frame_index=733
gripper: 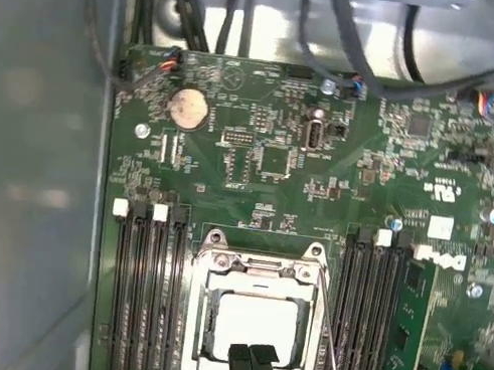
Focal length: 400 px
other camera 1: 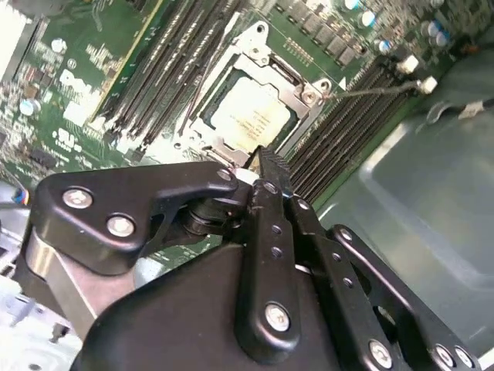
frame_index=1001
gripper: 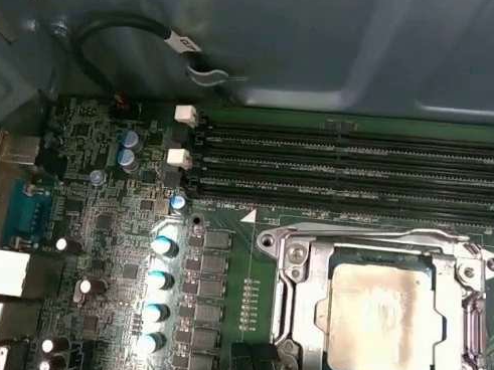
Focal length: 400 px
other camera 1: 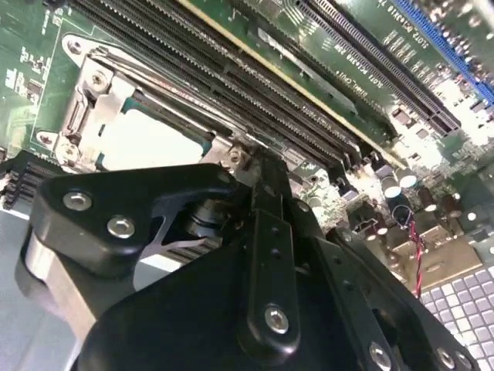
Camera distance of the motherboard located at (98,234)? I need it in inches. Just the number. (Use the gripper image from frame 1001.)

7.1

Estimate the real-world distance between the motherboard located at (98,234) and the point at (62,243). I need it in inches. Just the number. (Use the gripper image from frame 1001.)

0.7

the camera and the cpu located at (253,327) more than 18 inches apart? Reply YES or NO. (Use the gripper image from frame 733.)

NO

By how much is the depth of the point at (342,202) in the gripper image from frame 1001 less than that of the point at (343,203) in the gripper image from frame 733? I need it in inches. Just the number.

1.7

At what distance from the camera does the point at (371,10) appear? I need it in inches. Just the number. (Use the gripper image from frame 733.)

9.0

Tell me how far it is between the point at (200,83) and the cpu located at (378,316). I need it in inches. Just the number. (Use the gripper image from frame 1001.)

4.9

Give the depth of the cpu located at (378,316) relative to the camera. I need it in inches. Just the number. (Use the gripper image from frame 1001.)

6.2

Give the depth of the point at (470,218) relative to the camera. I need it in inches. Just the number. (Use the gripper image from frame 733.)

8.9

